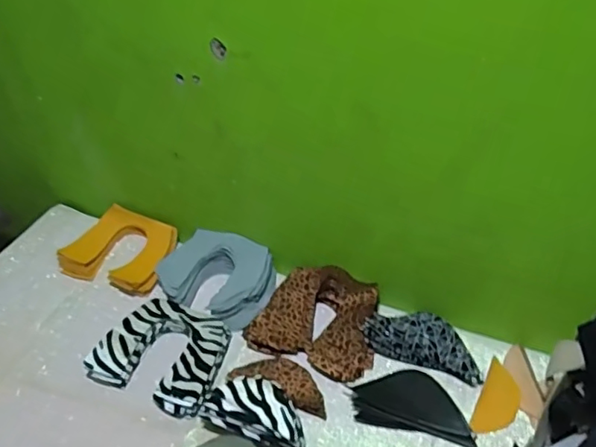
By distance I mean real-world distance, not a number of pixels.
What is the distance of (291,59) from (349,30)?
0.223ft

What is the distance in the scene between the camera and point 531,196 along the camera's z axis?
637 millimetres

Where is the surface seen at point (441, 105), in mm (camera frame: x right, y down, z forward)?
(155, -128, 619)

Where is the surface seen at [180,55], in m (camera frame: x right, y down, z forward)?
(-0.134, -0.192, 0.658)

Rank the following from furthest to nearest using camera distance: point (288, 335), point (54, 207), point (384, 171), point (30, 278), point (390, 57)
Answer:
point (54, 207)
point (30, 278)
point (288, 335)
point (384, 171)
point (390, 57)

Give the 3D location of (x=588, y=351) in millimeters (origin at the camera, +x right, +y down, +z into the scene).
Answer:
(297, 130, 584)

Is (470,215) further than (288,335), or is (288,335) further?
(288,335)

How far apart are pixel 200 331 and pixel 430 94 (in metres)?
0.401

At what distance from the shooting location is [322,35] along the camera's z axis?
0.595m

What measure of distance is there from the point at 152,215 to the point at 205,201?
0.121 m

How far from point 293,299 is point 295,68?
30.9cm

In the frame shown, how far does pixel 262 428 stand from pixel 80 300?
1.185ft

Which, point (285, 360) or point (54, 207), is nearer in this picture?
point (285, 360)

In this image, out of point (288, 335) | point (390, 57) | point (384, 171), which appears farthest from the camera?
point (288, 335)

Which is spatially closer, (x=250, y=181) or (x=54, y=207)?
(x=250, y=181)

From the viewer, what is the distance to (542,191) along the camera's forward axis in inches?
24.82

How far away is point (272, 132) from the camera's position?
68.2cm

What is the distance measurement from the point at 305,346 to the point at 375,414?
126 millimetres

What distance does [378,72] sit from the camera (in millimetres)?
610

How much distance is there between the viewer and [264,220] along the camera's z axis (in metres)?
0.804

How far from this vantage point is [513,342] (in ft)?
2.368

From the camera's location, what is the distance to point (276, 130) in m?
0.679

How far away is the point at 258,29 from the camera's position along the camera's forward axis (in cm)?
60.0
